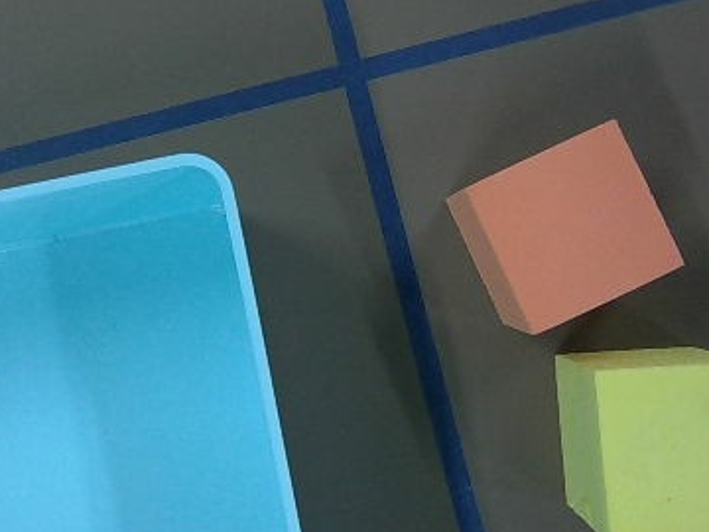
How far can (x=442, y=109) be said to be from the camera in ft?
1.326

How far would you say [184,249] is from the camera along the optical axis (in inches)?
15.72

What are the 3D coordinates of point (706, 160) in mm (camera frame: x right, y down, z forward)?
(154, -47, 409)

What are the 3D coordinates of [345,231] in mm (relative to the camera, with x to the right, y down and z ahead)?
(-4, -15, 404)

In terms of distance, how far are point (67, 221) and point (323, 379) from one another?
12.9 cm

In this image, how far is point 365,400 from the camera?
0.405m

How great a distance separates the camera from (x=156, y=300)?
1.311ft

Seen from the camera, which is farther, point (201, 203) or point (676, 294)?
point (676, 294)

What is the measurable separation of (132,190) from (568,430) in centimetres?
20.8

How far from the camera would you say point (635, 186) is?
34.9 cm

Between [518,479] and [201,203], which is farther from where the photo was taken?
[518,479]

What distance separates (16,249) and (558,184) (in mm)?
231

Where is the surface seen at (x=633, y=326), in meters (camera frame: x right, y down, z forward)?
(0.121, 0.026, 0.409)

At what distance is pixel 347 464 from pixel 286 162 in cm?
13.5

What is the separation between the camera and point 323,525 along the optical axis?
0.406 metres

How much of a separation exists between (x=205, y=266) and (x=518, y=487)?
0.547 feet

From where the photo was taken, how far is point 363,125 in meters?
0.403

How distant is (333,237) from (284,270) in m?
0.026

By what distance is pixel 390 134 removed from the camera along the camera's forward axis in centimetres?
40.4

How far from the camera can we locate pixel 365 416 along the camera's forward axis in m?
0.406
